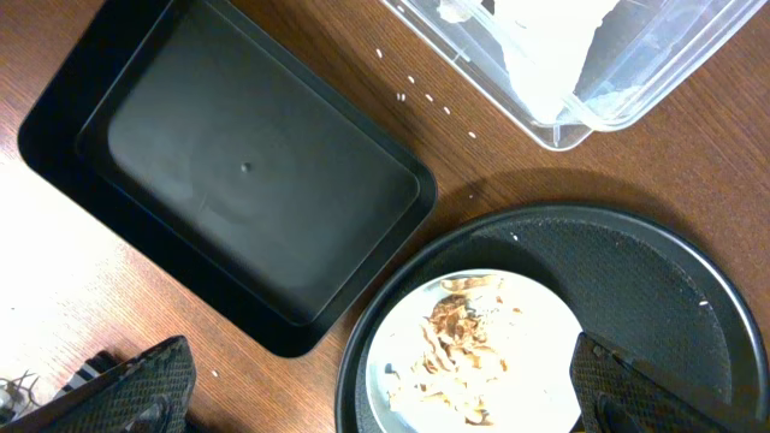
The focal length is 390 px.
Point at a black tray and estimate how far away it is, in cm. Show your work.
Pixel: (190, 134)
Edges: (77, 45), (375, 273)
Span in the image = √((375 − 77)² + (273 − 45)²) = 375 px
Real span ≈ 28.0 cm
Distance from the camera = focal length × real span / span in the image = 390 × 28.0 / 375 = 29.1 cm
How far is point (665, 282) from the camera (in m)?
0.332
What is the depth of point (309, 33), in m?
0.312
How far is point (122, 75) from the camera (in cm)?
31.7
